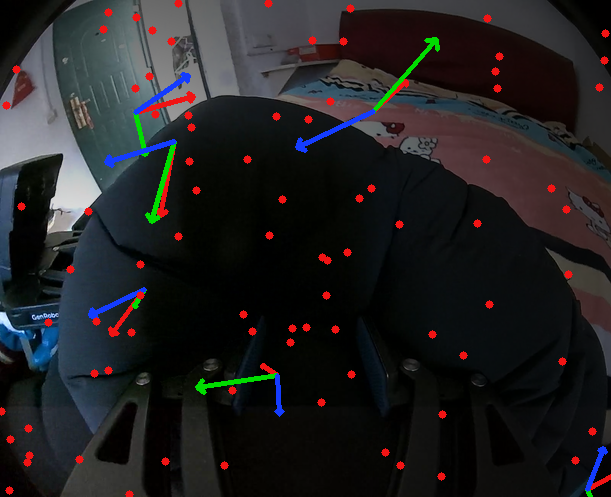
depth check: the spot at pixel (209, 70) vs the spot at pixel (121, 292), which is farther The spot at pixel (209, 70).
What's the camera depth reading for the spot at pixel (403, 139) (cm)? 38.3 centimeters.
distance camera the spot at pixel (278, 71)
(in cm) 97.3 centimeters.
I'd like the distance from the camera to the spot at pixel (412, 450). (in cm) 3.9 centimeters.
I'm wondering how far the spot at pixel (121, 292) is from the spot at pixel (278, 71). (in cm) 138.8 centimeters.
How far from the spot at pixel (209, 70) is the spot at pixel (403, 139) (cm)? 122.4 centimeters.
